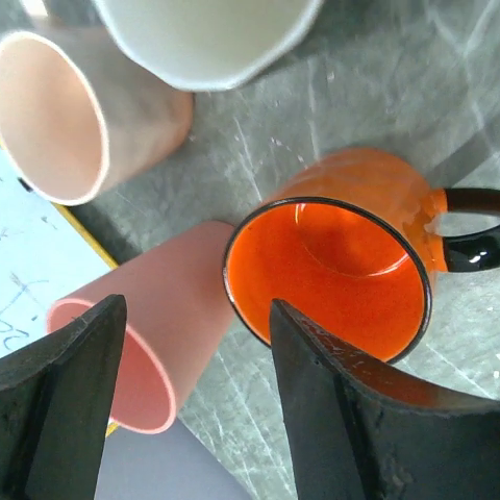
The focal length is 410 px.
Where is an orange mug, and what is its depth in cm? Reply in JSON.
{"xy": [343, 245], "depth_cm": 24.2}
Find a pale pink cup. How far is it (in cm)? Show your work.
Location: (178, 307)
Endpoints: (130, 261), (196, 381)
Size in the image = √((196 − 130)² + (381 − 261)²) = 137 px
Actual size ≈ 7.4 cm
Depth = focal length × actual size / size in the image = 410 × 7.4 / 137 = 22.1 cm
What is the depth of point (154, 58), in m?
0.135
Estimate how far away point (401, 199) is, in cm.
16.5
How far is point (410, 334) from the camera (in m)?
0.162
